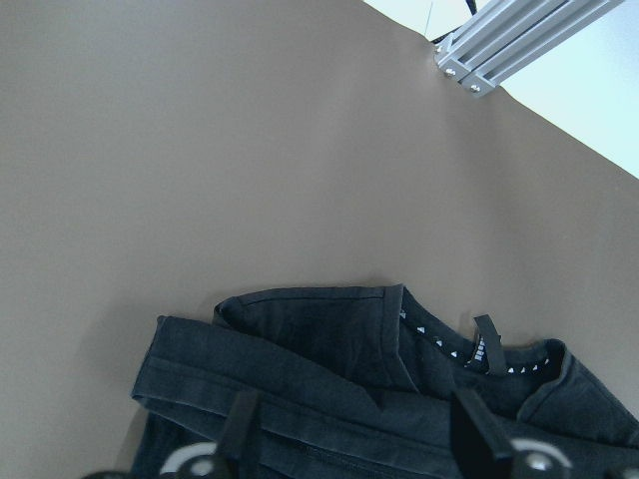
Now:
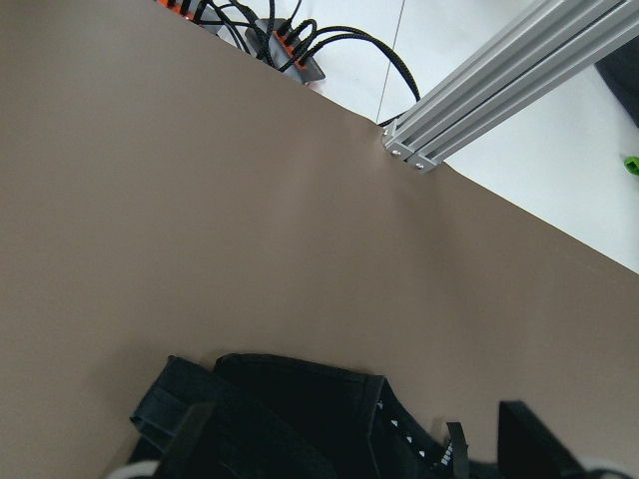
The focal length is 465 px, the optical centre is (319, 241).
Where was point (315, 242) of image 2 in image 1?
[360, 168]
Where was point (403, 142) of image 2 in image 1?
[460, 59]
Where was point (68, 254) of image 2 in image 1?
[95, 169]
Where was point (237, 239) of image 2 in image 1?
[277, 161]
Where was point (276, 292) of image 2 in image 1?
[319, 220]
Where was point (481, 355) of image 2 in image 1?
[536, 297]
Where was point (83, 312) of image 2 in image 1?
[113, 232]
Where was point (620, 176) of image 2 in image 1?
out of view
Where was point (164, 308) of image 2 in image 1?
[200, 232]
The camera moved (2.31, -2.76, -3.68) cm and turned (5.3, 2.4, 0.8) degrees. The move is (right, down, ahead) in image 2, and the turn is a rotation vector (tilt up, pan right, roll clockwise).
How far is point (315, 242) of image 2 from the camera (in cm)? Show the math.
Same point in image 1: (360, 168)
Lens distortion: small
Corrected for the turn = (360, 168) rotated by (-5.3, -2.4, -0.8) degrees = (339, 211)
Shift in y = 211 - 242 = -31 px
Pixels from centre = 211 - 241 = -30 px
Depth = (focal length * move down - pixels from centre * move ahead) / shift = (465 * (-2.76) - (-30) * (-3.68)) / (-31) = (-1283.4 - 110.4) / (-31) = -1393.8 / (-31) = 45.0 cm
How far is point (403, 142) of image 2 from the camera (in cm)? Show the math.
Same point in image 1: (460, 59)
Lens distortion: small
Corrected for the turn = (460, 59) rotated by (-5.3, -2.4, -0.8) degrees = (433, 107)
Shift in y = 107 - 142 = -35 px
Pixels from centre = 107 - 241 = -134 px
Depth = (focal length * move down - pixels from centre * move ahead) / shift = (465 * (-2.76) - (-134) * (-3.68)) / (-35) = (-1283.4 - 493.12) / (-35) = -1776.52 / (-35) = 50.8 cm
